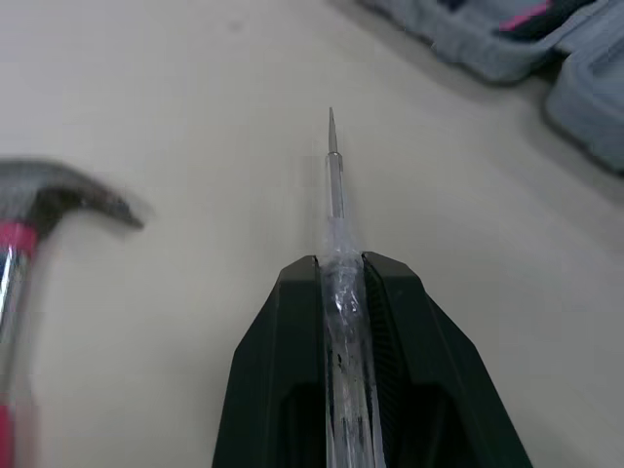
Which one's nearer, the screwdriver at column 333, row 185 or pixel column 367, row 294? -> pixel column 367, row 294
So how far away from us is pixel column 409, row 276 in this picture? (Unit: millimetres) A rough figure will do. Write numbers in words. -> seventy-seven millimetres
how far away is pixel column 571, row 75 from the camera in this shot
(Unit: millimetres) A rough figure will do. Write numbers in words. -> one hundred thirty-eight millimetres
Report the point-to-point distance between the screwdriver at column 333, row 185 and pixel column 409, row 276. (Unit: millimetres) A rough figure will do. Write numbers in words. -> fifty-four millimetres
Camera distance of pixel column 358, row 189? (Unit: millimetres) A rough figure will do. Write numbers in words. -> one hundred twenty-seven millimetres
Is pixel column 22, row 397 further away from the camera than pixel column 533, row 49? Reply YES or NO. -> NO
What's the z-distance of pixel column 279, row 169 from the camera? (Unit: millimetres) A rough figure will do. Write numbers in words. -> one hundred thirty-two millimetres
